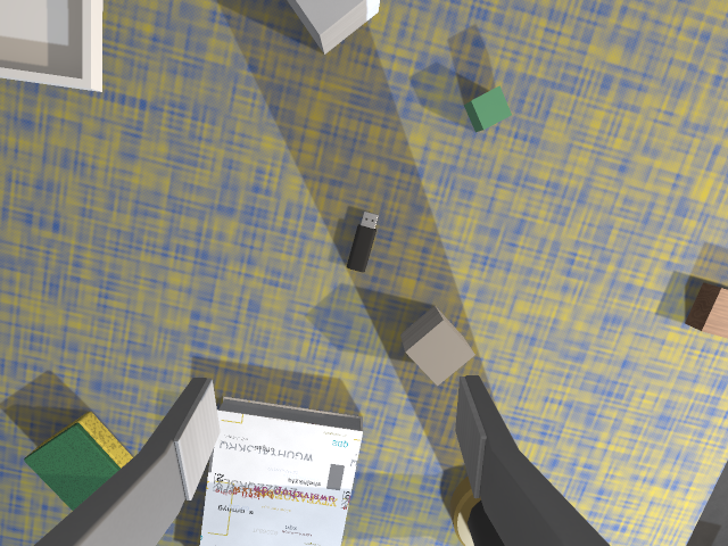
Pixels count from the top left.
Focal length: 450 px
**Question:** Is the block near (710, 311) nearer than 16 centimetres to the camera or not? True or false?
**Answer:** False

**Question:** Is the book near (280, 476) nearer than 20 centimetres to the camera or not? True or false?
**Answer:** False

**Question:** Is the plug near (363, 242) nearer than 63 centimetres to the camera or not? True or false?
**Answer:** True

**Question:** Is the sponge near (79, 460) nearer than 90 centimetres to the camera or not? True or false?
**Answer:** True

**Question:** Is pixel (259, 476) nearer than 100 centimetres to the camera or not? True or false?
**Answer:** True

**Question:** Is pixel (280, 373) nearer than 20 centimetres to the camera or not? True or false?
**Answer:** False

